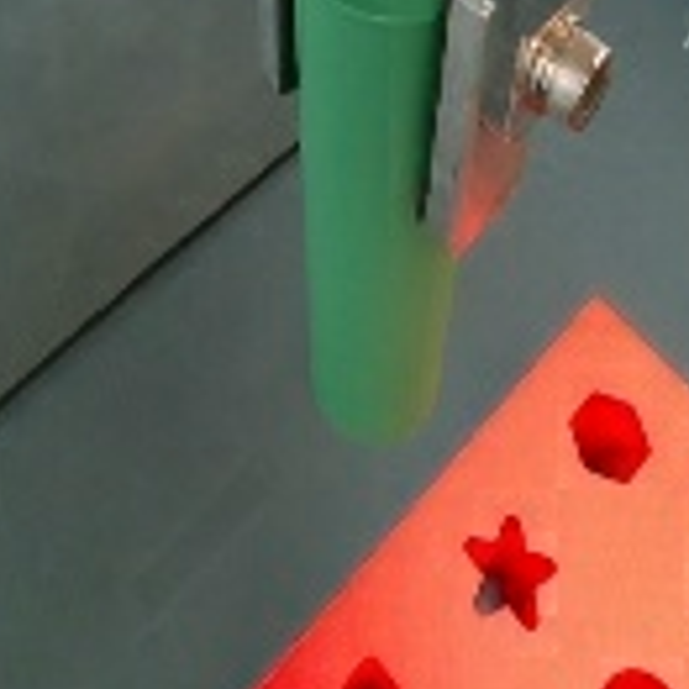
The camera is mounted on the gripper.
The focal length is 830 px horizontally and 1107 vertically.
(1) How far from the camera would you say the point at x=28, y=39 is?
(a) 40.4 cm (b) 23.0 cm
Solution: a
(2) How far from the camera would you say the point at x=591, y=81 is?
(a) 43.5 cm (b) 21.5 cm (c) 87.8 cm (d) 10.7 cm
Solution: d
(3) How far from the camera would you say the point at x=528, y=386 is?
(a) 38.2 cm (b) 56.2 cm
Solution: a
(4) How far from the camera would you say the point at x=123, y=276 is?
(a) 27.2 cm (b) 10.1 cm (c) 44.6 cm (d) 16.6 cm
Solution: c
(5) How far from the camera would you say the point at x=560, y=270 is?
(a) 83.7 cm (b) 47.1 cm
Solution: b
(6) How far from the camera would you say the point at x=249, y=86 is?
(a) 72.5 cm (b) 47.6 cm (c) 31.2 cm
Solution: b
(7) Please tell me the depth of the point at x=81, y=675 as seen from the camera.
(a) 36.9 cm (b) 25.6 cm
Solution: a
